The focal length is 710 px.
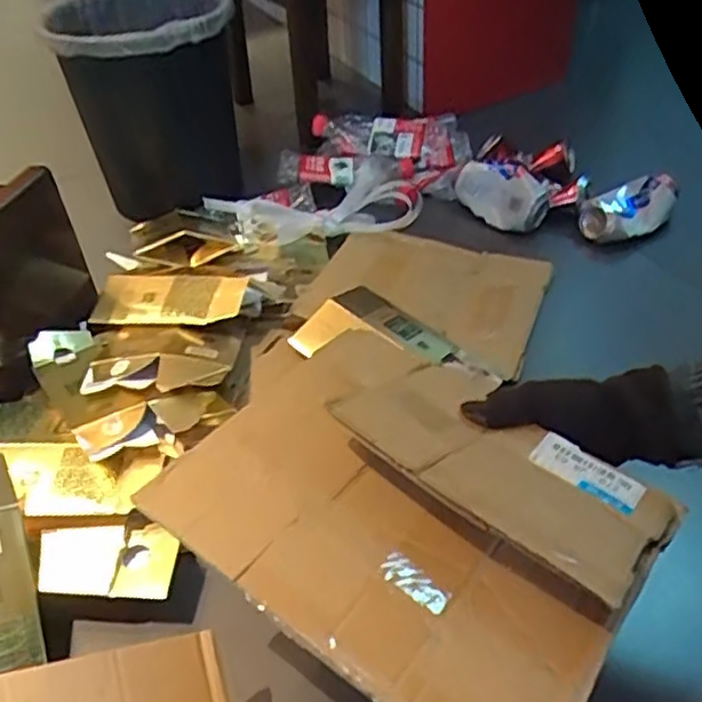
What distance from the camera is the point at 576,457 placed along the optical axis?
1.644ft

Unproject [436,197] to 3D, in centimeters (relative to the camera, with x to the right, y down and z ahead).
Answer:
(14.4, -25.9, 120.3)

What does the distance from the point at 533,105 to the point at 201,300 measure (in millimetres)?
855

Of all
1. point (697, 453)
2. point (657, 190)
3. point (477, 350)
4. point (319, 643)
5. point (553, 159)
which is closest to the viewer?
point (319, 643)

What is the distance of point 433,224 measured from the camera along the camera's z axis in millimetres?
1143

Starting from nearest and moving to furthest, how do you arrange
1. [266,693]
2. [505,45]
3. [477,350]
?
[266,693], [477,350], [505,45]

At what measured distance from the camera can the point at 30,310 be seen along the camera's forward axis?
94.2cm

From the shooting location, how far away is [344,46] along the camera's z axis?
1.63 meters

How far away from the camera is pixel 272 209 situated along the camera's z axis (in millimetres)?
1111

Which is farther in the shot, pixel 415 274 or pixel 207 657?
pixel 415 274

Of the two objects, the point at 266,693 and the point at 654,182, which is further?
the point at 654,182

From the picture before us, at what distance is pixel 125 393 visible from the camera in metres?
0.71

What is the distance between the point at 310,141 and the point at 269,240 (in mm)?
303

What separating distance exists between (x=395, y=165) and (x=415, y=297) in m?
0.36

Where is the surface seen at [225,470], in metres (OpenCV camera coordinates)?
(-0.085, 0.081, 0.483)

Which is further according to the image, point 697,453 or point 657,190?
point 657,190

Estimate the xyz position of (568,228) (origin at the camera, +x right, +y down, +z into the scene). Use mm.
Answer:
(335, -189, 1097)

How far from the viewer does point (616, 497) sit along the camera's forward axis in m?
0.47

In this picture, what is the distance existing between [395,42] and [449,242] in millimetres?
496

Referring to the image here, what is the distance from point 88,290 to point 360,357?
1.821 ft

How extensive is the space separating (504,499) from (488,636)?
0.258ft

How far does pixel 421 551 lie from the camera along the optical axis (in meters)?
0.44

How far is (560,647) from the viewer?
0.40 m
